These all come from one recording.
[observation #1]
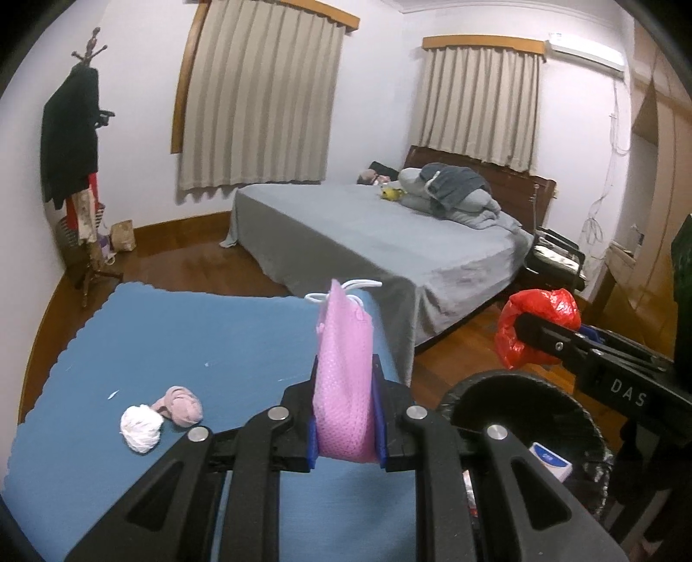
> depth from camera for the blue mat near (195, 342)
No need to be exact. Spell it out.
thirty-eight centimetres
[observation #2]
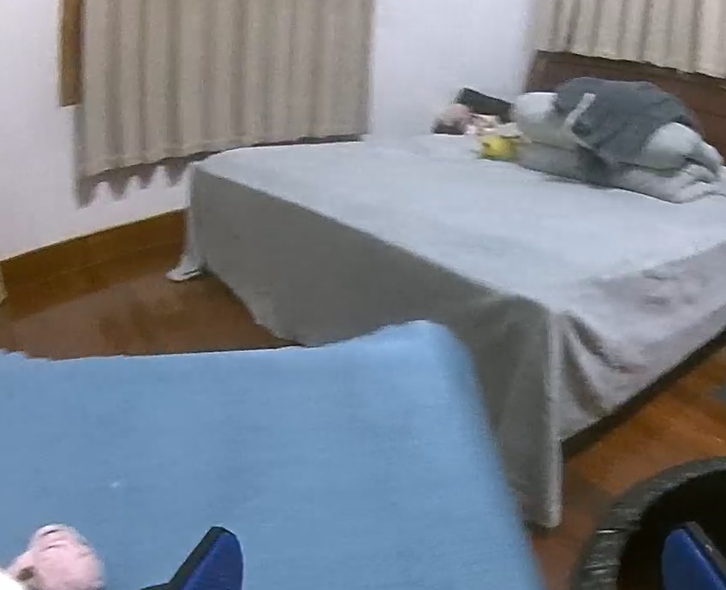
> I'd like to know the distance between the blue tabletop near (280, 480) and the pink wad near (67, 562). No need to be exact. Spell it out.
sixteen centimetres
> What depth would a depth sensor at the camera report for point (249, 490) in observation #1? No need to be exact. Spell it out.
four centimetres
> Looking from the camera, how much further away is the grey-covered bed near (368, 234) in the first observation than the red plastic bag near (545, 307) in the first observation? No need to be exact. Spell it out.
ninety-seven centimetres
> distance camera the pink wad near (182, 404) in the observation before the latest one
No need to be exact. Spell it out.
twenty-five centimetres
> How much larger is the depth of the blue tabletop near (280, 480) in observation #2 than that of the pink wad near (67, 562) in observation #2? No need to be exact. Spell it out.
eleven centimetres
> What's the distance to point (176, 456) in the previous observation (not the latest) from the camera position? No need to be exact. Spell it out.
five centimetres
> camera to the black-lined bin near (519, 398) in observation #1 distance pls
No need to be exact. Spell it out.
thirty-seven centimetres
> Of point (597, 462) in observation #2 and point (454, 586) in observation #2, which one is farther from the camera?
point (597, 462) in observation #2
